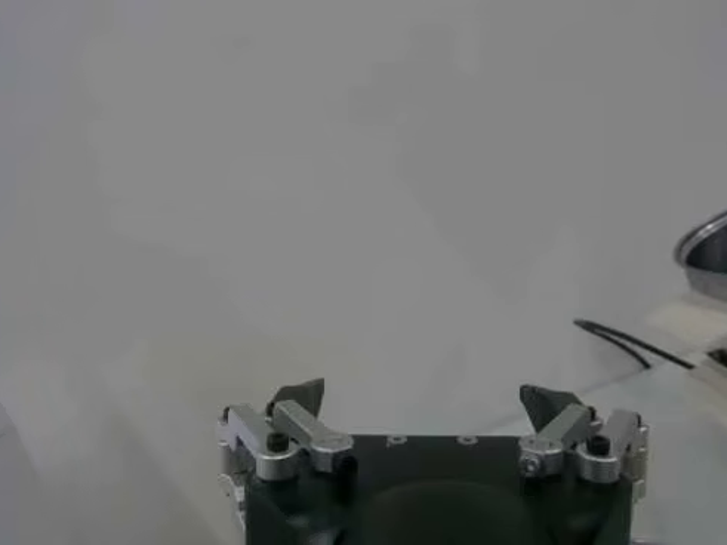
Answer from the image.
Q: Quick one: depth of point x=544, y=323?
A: 0.644 m
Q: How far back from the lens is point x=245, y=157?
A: 0.621 m
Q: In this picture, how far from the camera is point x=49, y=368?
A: 0.665 m
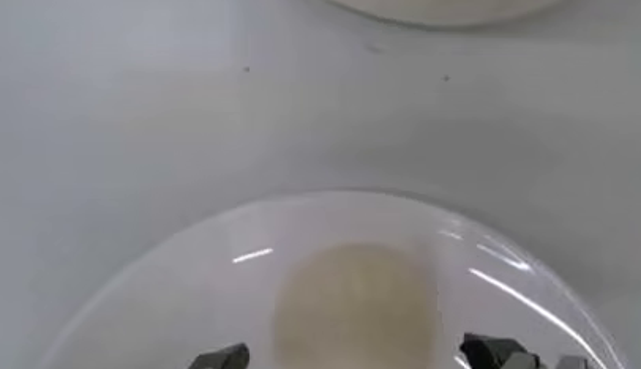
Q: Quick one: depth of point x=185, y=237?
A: 0.255 m
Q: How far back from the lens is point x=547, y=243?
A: 0.280 m
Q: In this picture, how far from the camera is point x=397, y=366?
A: 0.255 m
